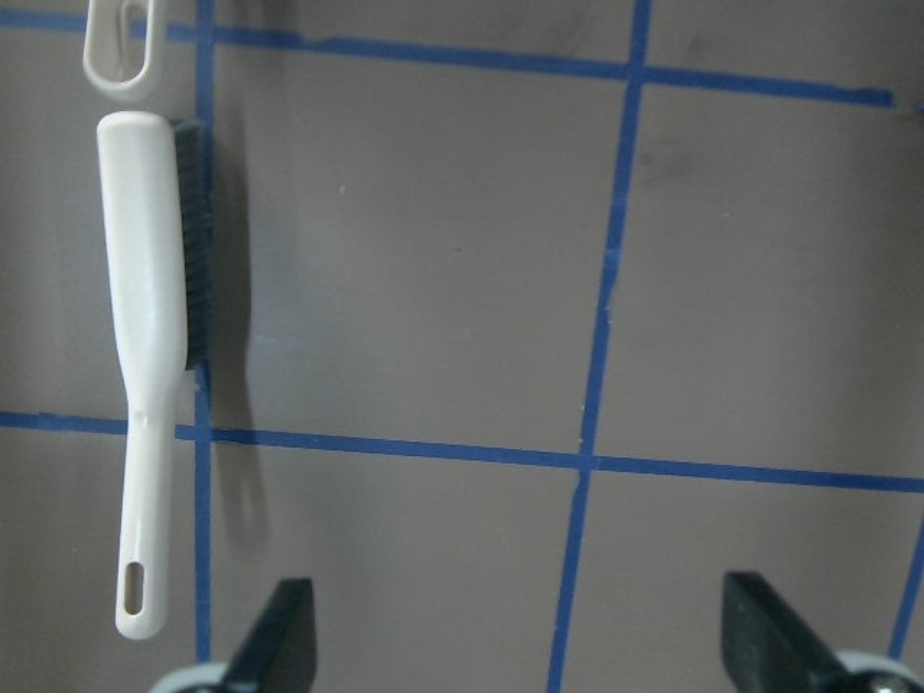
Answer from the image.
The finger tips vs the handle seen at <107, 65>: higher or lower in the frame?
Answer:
lower
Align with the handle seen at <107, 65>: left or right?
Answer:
left
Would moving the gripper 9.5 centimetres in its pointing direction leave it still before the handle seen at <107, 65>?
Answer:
yes
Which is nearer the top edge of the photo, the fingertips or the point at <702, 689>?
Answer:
the fingertips
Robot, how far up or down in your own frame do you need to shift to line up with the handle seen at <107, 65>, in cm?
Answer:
up by 19.5
